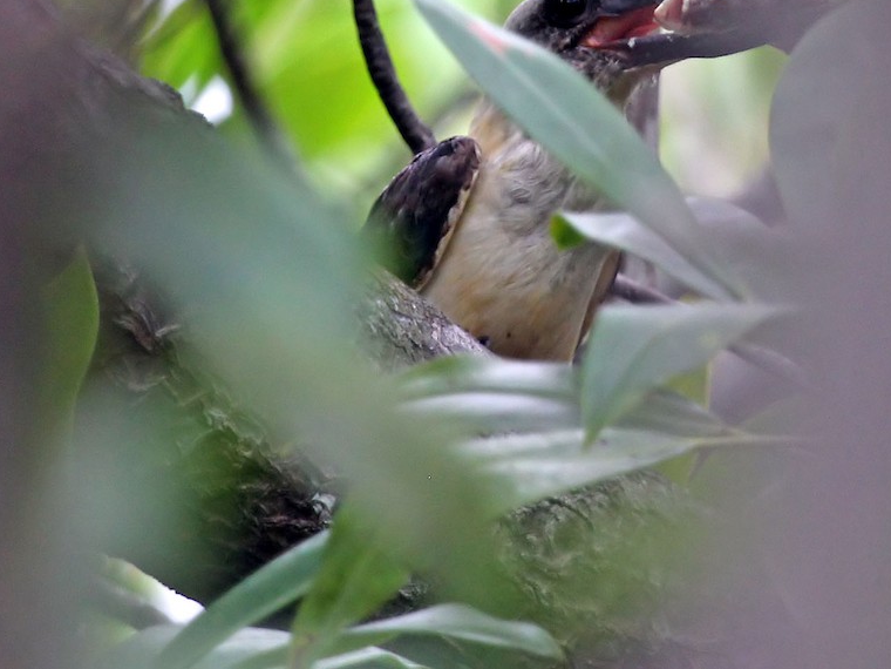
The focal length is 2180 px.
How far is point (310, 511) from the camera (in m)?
0.54
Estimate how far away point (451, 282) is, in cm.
73.0
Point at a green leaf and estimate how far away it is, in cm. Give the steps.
Location: (291, 331)
Edge pixels: (135, 133), (490, 589)
Size in pixels = sqrt((490 - 135)**2 + (589 - 133)**2) = 578 px
Physical size ~ 10.0 cm
Distance from the camera = focal length * physical size / size in pixels = 2180 * 10.0 / 578 = 37.7 cm
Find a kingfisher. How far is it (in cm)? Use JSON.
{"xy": [522, 183], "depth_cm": 74.1}
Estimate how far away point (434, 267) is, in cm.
74.1
